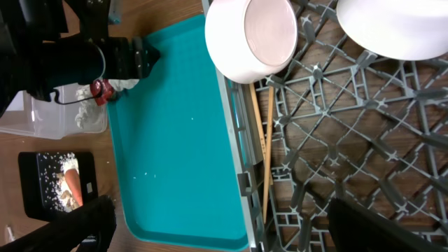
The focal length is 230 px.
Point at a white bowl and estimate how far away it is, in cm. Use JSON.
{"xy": [250, 25], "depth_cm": 23.6}
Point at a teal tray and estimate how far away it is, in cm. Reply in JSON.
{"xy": [179, 191], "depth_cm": 44.5}
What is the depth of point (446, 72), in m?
0.257
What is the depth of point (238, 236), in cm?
39.7
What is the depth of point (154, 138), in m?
0.463
